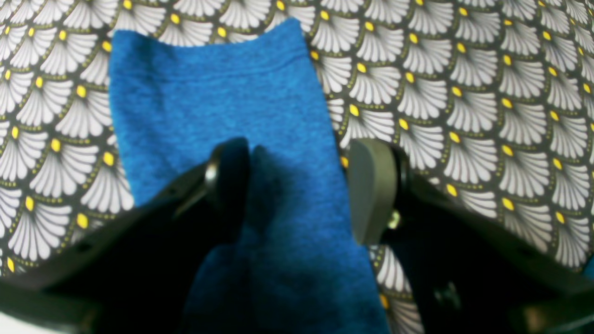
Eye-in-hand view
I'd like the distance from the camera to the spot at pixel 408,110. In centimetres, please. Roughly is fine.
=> 14 centimetres
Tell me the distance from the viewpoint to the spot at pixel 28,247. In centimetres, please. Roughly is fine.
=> 11 centimetres
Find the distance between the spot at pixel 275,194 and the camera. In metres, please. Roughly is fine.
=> 0.12 metres
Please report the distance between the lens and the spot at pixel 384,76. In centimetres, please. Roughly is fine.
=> 15 centimetres
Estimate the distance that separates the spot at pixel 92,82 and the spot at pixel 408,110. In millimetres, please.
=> 172 millimetres
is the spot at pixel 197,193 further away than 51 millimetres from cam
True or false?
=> True
